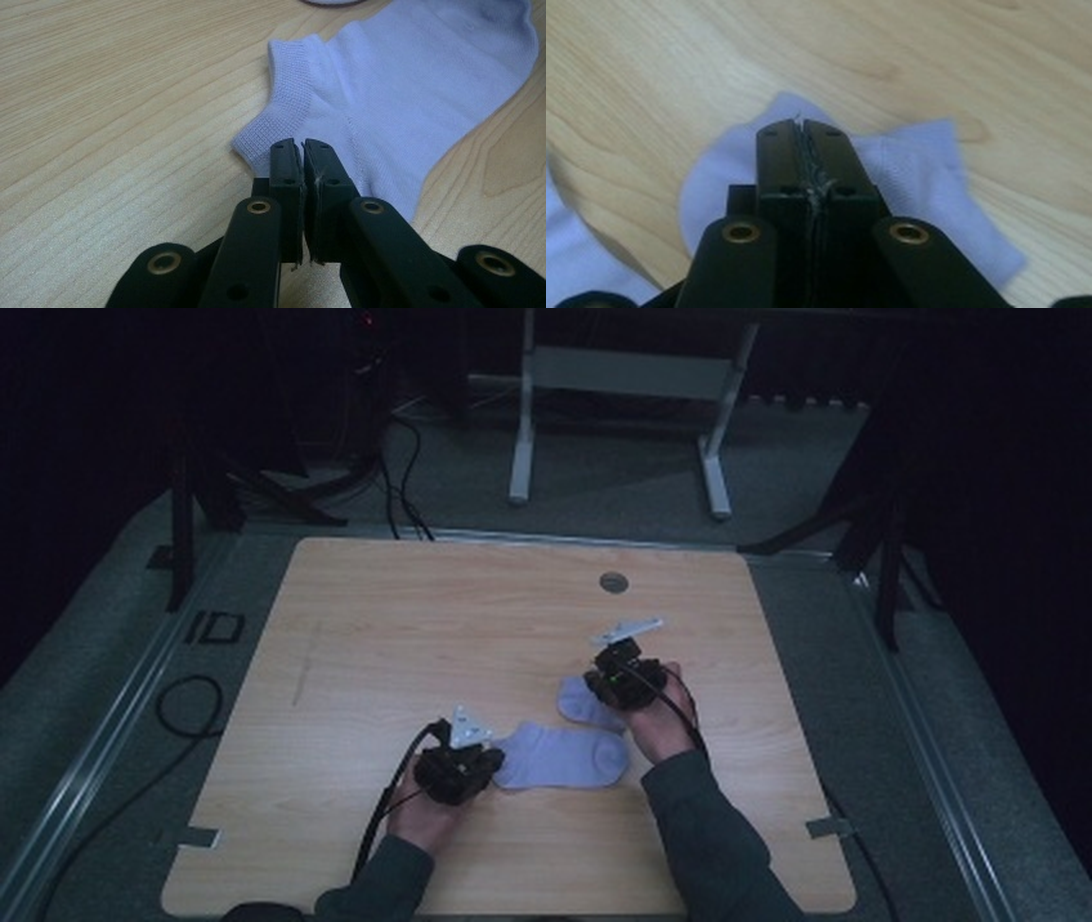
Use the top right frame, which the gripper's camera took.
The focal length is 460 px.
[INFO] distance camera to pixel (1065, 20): 8.4 in.
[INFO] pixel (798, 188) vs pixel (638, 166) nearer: Pixel (798, 188).
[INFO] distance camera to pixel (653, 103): 6.8 in.
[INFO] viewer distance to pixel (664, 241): 6.1 in.
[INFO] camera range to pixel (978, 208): 6.9 in.
